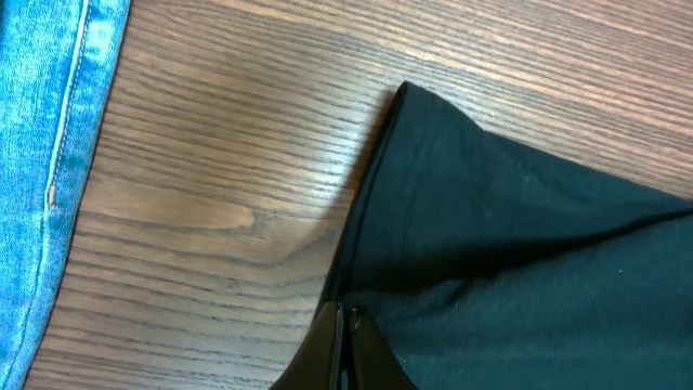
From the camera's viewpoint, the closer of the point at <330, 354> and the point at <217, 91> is the point at <330, 354>.
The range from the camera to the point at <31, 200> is 5.7 inches.
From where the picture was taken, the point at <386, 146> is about 6.7 inches away.
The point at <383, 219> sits 6.7 inches from the camera.
